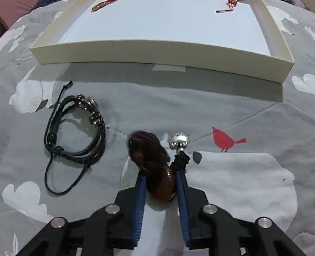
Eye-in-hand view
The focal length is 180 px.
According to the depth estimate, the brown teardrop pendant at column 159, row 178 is 111 mm from the camera.
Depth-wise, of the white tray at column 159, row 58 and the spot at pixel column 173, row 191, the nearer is the spot at pixel column 173, row 191.
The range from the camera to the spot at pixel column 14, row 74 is 226 mm.
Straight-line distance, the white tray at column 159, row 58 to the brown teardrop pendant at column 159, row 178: 126 mm.
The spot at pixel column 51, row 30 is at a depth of 223 mm.
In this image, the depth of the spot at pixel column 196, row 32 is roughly 215 mm.
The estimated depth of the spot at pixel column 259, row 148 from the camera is 138 mm.
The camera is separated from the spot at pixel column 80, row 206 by 129 mm.
